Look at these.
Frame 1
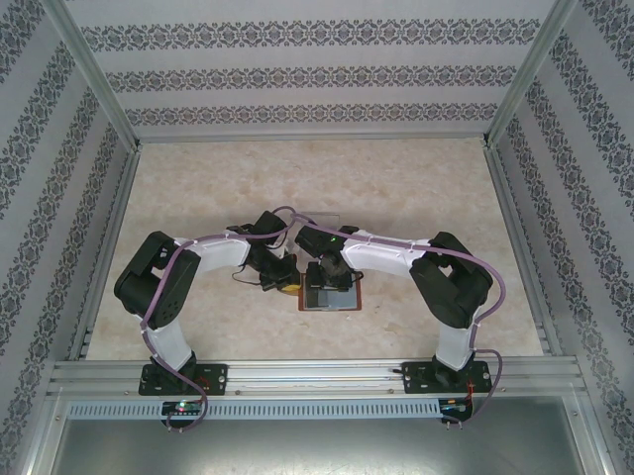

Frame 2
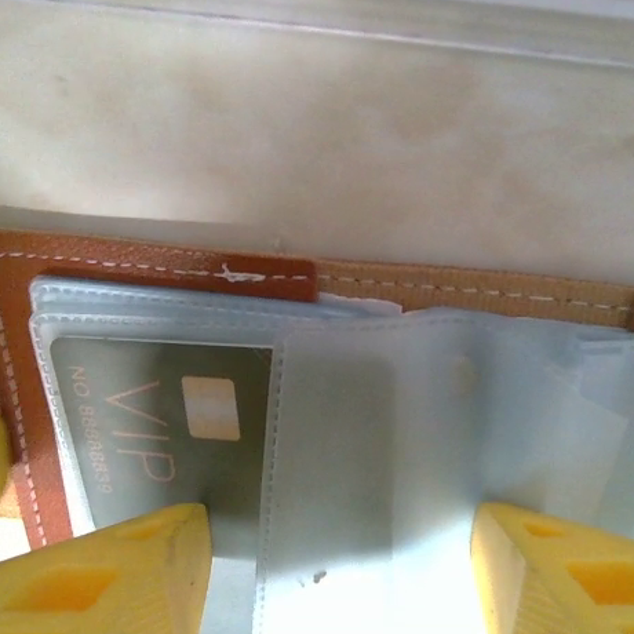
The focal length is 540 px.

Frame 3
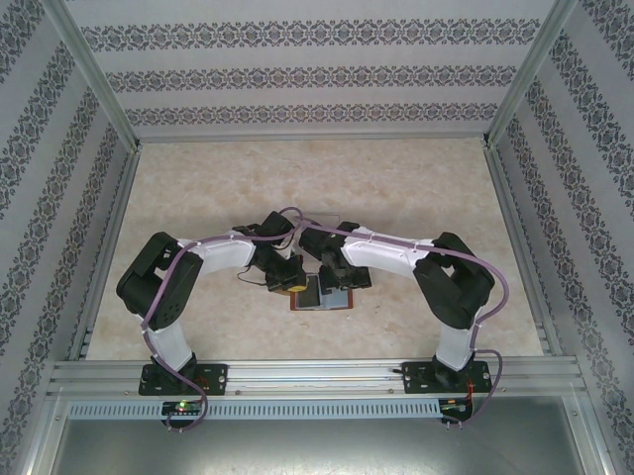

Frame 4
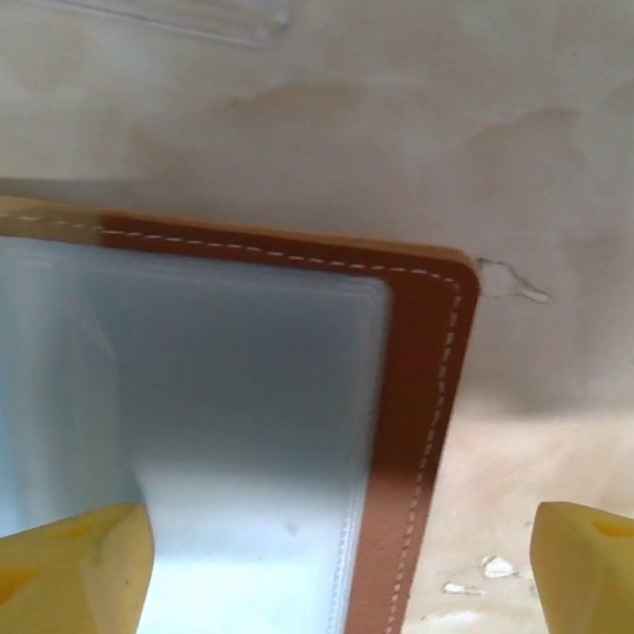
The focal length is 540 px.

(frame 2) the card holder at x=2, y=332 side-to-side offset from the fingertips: 0.06m to the left
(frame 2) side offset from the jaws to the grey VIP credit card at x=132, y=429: 0.04m to the left
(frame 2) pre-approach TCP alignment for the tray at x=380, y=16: 0.00m to the right, then 0.08m up
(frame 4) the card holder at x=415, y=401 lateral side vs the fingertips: right
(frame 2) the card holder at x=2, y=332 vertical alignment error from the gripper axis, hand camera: 0.03m up
